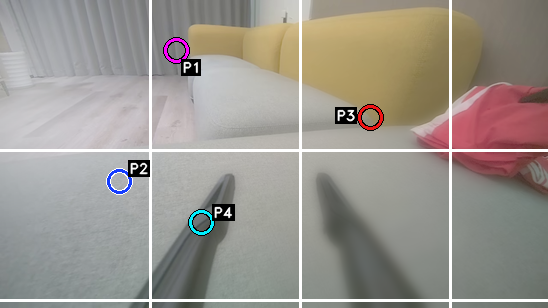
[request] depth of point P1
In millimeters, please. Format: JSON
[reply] {"answer_mm": 2980}
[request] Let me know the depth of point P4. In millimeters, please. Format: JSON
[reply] {"answer_mm": 74}
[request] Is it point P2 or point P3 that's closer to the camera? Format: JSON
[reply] {"answer": "point P2"}
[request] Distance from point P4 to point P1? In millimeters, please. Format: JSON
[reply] {"answer_mm": 3616}
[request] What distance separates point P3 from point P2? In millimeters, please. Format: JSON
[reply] {"answer_mm": 739}
